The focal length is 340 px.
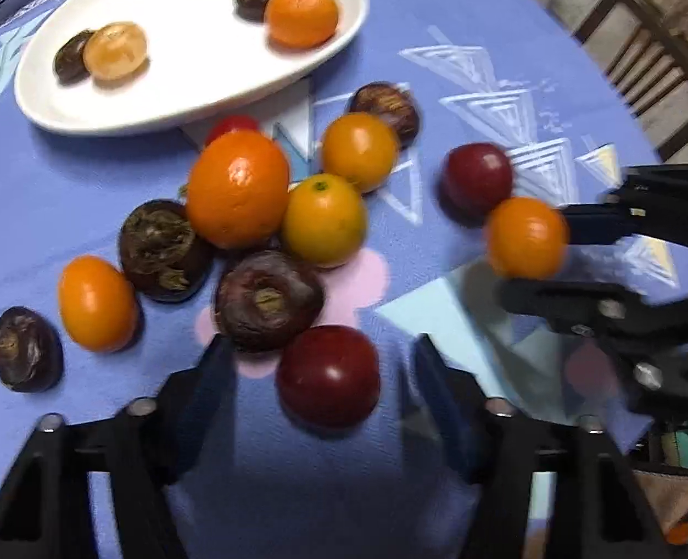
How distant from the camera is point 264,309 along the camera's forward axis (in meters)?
0.120

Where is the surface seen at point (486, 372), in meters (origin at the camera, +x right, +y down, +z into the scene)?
(0.067, 0.044, 0.145)

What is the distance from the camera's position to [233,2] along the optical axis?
0.601 ft

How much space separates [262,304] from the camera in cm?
12.0

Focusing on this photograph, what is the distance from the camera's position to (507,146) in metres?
0.188

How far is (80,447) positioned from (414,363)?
0.357 ft

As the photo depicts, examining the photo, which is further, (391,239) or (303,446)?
(391,239)

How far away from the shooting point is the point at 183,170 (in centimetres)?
14.9

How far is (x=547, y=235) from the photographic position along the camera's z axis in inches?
4.36

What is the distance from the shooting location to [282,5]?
0.142 m

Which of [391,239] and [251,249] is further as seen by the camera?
[391,239]

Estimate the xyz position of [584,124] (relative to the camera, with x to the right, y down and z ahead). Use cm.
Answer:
(21.4, -12.9, 21.7)

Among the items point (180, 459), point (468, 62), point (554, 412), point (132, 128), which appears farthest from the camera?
point (468, 62)

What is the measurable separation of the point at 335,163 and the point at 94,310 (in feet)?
0.372

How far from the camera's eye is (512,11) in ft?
0.830

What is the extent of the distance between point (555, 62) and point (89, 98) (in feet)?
1.322

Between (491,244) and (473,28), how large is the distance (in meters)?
0.243
